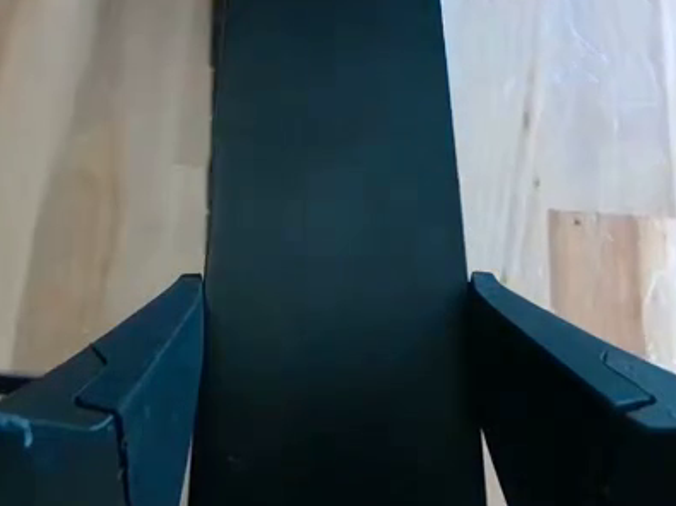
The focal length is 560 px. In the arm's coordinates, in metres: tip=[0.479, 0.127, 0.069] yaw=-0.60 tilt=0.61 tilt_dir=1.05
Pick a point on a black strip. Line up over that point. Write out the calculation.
Black strip: at (339, 431)
Going straight down, the gripper lands at: (334, 303)
Gap right in the picture: about -0.001 m
Gap up in the picture: about -0.022 m
Picture right, in the arm's axes = (cos(yaw), sin(yaw)) = (cos(-0.60), sin(-0.60)) = (0.825, -0.565)
Picture up, in the arm's axes = (-sin(yaw), cos(yaw)) = (0.565, 0.825)
Move = gap right * picture right + gap up * picture up = -0.001 * (0.825, -0.565) + (-0.022) * (0.565, 0.825) = (-0.013, -0.018) m
Goal = tip + move = (0.479, 0.127) + (-0.013, -0.018) = (0.466, 0.109) m
Distance to move = sqrt((-0.013)^2 + (-0.018)^2) = 0.022 m
Lined up before moving (within 0.02 m)? 0.022 >= 0.02, so no
